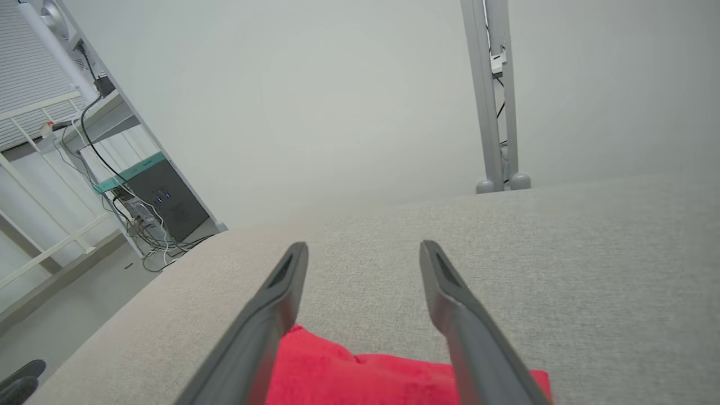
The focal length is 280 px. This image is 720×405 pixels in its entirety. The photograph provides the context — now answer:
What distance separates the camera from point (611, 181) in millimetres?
319

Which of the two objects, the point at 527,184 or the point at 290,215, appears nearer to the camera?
the point at 527,184

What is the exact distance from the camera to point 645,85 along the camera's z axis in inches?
17.60

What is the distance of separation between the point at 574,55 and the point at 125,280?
7.633 ft

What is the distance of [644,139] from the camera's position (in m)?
0.491

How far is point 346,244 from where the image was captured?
376 millimetres

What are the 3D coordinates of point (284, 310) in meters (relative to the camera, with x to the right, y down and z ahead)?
(-0.022, 0.025, 0.081)

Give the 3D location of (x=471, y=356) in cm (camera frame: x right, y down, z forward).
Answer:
(2.7, 3.1, 6.5)

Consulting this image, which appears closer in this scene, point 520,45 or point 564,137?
point 520,45

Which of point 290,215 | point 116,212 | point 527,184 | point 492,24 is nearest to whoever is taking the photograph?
point 492,24

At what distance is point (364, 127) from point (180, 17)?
50.5 cm

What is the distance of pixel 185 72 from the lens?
2.359ft

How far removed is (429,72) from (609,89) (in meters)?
0.319

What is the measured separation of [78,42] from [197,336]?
4.178ft

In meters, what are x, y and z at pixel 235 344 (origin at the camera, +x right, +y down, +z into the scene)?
(-0.029, 0.028, 0.065)

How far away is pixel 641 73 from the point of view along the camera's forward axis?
440 millimetres

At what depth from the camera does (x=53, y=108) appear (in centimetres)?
176.2

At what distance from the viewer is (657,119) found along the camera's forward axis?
466 mm

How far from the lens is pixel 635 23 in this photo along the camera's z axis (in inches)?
16.05

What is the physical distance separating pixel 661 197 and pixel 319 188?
70.0 centimetres

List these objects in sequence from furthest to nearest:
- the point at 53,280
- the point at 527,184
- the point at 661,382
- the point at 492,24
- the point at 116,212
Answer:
the point at 53,280, the point at 116,212, the point at 527,184, the point at 492,24, the point at 661,382

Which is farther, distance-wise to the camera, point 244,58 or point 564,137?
point 244,58

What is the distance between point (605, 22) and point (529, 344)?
0.548 meters
